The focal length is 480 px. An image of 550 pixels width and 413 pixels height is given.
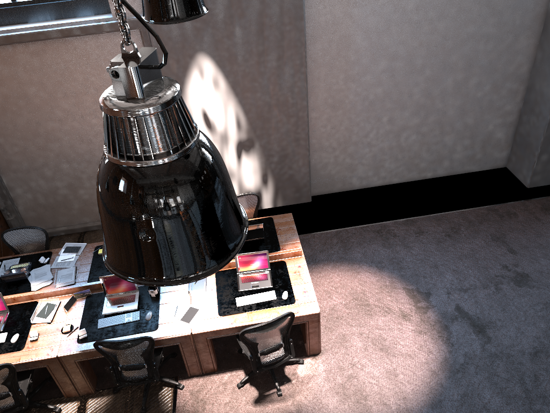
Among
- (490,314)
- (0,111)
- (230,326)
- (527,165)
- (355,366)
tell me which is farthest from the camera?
(527,165)

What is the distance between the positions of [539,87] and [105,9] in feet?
20.2

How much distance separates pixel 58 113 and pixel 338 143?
159 inches

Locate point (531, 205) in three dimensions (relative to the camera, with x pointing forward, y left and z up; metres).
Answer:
(7.31, -3.93, 0.01)

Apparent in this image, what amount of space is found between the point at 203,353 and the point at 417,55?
16.1ft

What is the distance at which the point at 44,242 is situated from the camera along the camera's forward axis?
6.18m

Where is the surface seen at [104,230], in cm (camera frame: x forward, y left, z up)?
(132, 47, -7)

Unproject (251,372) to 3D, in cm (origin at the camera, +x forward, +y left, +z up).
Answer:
(527, 26, -183)

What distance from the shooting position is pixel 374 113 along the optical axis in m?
7.19

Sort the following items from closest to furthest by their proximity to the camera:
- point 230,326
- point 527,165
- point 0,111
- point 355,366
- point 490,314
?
1. point 230,326
2. point 355,366
3. point 490,314
4. point 0,111
5. point 527,165

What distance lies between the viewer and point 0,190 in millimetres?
6954

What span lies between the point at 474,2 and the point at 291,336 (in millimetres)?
5012

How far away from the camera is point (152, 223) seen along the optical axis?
122cm

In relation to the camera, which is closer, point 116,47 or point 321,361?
point 321,361

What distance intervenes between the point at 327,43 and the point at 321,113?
103cm

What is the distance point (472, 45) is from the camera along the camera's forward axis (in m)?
6.77

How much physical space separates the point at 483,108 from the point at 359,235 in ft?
9.27

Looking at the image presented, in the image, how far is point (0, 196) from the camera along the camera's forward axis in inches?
276

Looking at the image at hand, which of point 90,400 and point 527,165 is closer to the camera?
point 90,400

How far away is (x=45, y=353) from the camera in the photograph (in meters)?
4.89

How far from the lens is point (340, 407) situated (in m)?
4.96

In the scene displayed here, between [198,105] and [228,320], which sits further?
[198,105]

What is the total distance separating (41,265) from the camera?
19.5 feet
